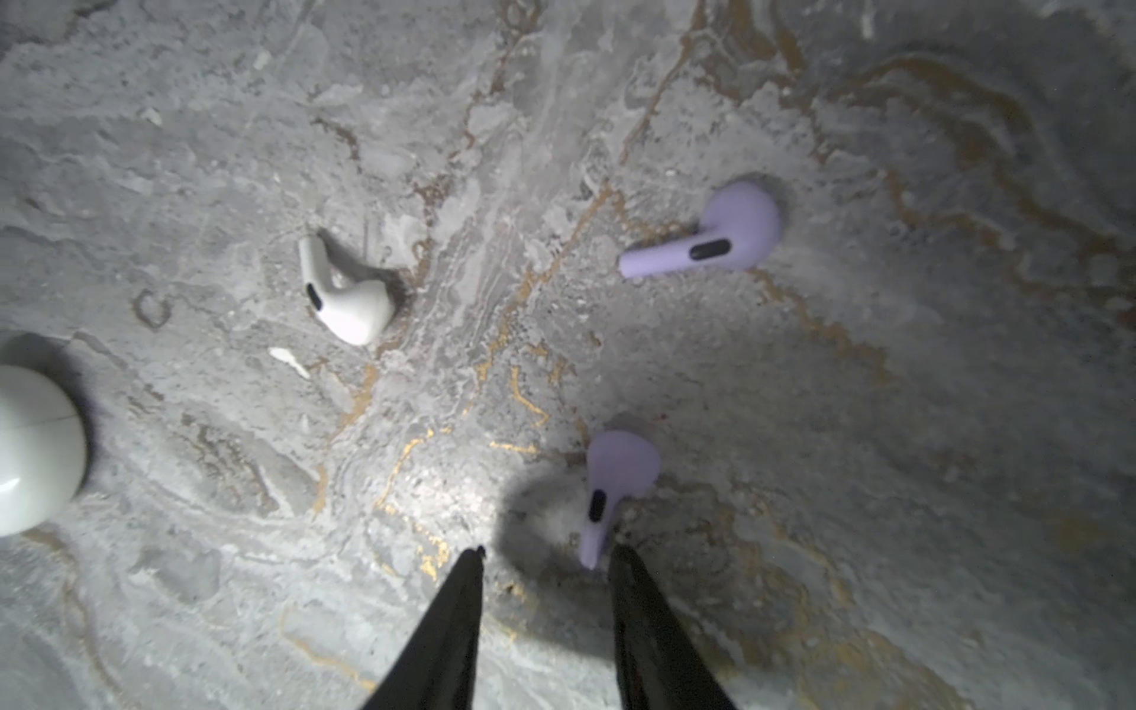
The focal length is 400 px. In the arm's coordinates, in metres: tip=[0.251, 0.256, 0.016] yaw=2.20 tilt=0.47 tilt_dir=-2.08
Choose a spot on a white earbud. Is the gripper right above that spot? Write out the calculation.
White earbud: pixel (357, 309)
Going straight down, the gripper lands at: (549, 551)
Offset right in the image ≈ -0.045 m
Offset up in the image ≈ 0.059 m
Image right, in the arm's axes = (cos(yaw), sin(yaw)) = (cos(2.20), sin(2.20)) = (-0.589, 0.808)
Image up, in the arm's axes = (-sin(yaw), cos(yaw)) = (-0.808, -0.589)
Move = offset right × image right + offset up × image up = -0.045 × (-0.589, 0.808) + 0.059 × (-0.808, -0.589) = (-0.021, -0.071) m
Target = tip + move = (0.251, 0.256) + (-0.021, -0.071) = (0.230, 0.185) m
Distance to move = √((-0.021)² + (-0.071)²) = 0.074 m
Lined up (within 0.02 m)? 0.074 ≥ 0.02, so no
